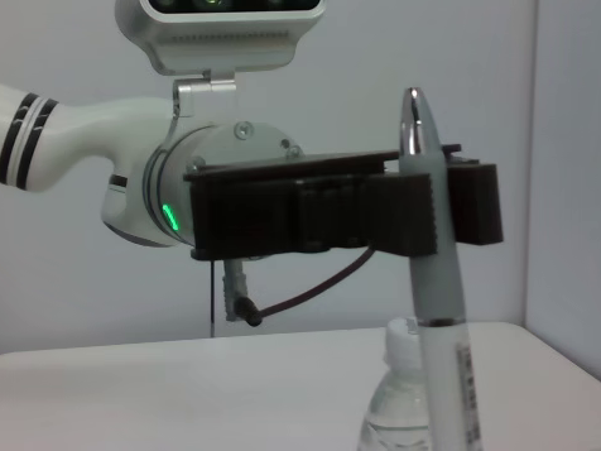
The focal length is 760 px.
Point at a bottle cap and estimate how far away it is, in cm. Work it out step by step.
Location: (402, 353)
Opposite edges: (403, 318), (403, 368)
Apparent span = 368 - 318 = 50 px
Actual span ≈ 2.4 cm
Depth = focal length · actual span / apparent span = 760 · 2.4 / 50 = 36.5 cm
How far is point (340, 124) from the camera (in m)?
0.856
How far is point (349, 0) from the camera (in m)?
0.841
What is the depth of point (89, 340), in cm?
84.0
